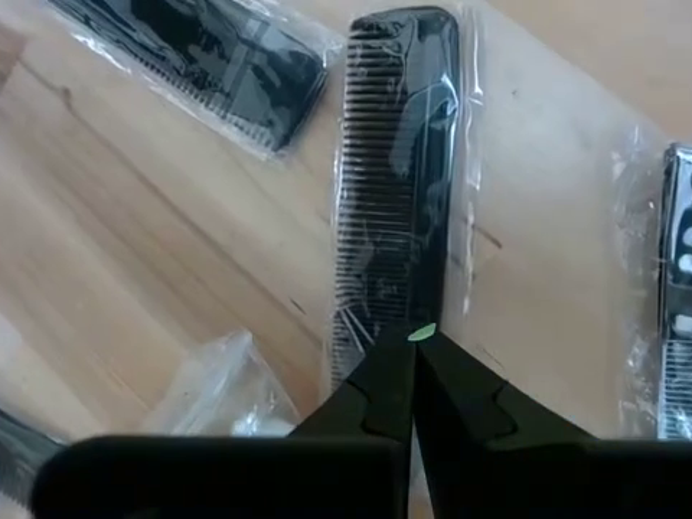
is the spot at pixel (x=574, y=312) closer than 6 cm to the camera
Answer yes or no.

No.

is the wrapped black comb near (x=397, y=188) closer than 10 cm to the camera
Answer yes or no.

No.

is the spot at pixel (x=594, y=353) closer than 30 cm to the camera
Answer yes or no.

Yes.

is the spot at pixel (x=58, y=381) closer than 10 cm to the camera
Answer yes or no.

No.

